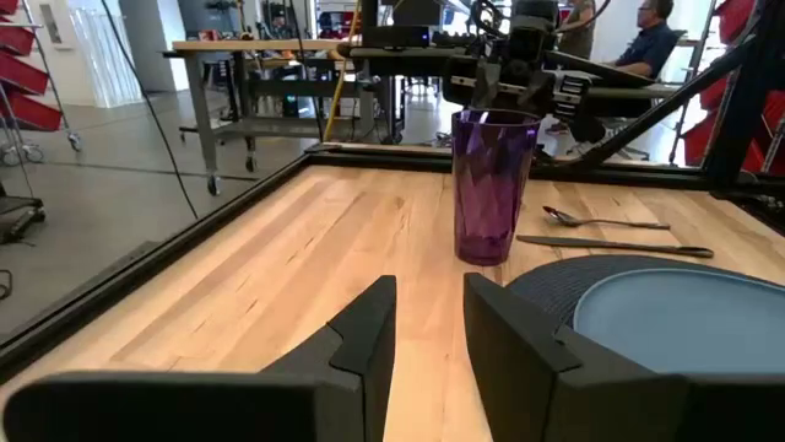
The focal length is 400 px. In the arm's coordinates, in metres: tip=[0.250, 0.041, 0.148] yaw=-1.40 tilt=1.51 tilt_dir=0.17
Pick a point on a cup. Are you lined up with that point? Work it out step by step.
Cup: pixel (493, 184)
Where the gripper would land if it went straight down: below the image
Error right in the image ~ 0.085 m
Error up in the image ~ 0.290 m
Image right, in the arm's axes = (cos(yaw), sin(yaw)) = (cos(-1.40), sin(-1.40)) = (0.170, -0.985)
Image up, in the arm's axes = (-sin(yaw), cos(yaw)) = (0.985, 0.170)
Move = error right * image right + error up * image up = 0.085 * (0.170, -0.985) + 0.290 * (0.985, 0.170) = (0.300, -0.034) m
Goal = tip + move = (0.250, 0.041) + (0.300, -0.034) = (0.550, 0.007) m
Distance to move = sqrt(0.300**2 + (-0.034)**2) = 0.302 m
Lined up (within 0.02 m)? 0.302 >= 0.02, so no
